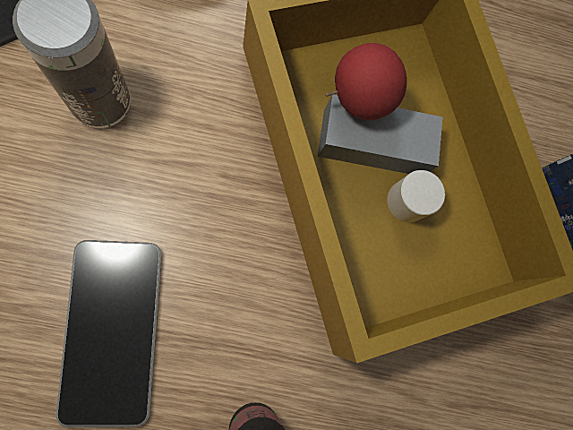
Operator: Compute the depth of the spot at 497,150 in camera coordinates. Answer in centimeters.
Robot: 44.1 cm
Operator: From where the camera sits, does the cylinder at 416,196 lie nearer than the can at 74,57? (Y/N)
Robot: N
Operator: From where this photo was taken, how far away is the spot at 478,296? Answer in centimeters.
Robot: 43.0 cm
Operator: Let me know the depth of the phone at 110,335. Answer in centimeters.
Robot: 40.3 cm
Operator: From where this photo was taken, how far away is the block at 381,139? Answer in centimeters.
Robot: 43.7 cm
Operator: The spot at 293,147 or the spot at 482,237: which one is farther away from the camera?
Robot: the spot at 482,237
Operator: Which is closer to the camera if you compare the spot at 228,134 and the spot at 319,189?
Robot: the spot at 319,189
